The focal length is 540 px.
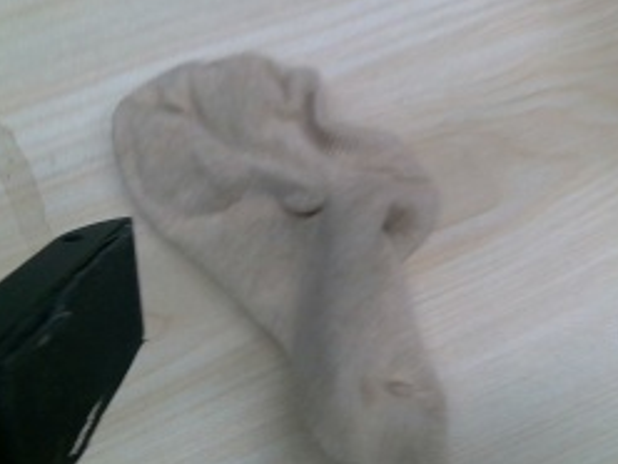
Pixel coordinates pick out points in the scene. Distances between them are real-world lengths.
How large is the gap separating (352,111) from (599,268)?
9.9 cm

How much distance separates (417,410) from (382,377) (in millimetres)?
16

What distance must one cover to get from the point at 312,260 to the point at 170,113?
67 millimetres

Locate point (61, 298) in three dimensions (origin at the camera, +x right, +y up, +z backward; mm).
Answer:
(-32, -9, -72)

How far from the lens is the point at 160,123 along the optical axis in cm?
17.9

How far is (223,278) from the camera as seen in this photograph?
0.178 m

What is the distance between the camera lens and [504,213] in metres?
0.179

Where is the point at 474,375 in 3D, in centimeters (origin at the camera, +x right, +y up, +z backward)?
(5.5, -4.7, -17.8)

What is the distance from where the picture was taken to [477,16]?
0.181 m

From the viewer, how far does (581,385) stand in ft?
0.584

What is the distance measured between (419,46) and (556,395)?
0.126 metres

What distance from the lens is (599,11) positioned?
181 mm

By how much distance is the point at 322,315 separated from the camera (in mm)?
178

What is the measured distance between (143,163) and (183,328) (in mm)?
55

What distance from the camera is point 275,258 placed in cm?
17.9

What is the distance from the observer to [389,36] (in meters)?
0.181

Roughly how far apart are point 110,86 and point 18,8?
1.57 inches

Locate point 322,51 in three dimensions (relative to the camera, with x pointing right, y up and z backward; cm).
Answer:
(0.5, 6.1, -18.0)
